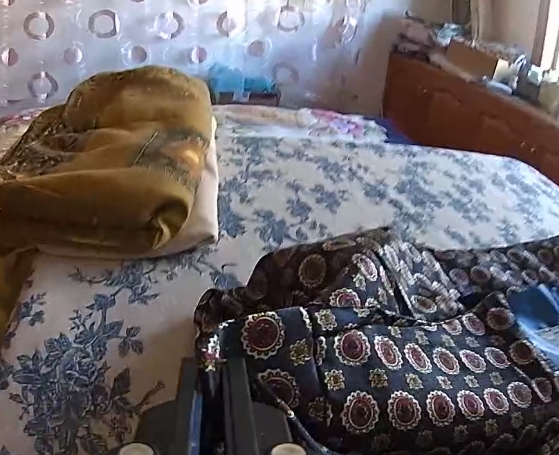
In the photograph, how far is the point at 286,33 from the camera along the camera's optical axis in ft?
6.82

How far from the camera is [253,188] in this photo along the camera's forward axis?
1.292 feet

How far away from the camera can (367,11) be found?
2.12 meters

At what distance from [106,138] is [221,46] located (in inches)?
74.62

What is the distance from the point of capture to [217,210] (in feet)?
1.15

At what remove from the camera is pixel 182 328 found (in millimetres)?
228

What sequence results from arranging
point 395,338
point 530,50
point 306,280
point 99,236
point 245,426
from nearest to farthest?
point 245,426
point 395,338
point 306,280
point 99,236
point 530,50

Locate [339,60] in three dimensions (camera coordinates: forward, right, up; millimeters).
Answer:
(2227, 352, 921)

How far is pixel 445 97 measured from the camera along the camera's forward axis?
194.5 cm

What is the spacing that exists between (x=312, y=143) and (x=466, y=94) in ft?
5.35

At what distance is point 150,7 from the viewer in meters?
1.80

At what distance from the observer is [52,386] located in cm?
17.4

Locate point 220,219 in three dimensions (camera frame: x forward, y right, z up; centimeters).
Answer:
(33.8, -4.7, 0.7)

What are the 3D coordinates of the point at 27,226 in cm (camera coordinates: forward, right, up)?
(25.5, -17.1, 0.4)

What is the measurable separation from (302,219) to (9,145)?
1.01 metres

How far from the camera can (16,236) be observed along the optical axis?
25.4cm

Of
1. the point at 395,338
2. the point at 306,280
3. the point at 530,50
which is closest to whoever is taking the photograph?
the point at 395,338

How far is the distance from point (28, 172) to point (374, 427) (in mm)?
312

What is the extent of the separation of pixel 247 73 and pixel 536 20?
5.194 feet

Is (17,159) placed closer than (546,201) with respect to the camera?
Yes

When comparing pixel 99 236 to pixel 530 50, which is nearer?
pixel 99 236

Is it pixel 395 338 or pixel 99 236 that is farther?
pixel 99 236

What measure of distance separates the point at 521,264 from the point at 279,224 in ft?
0.68
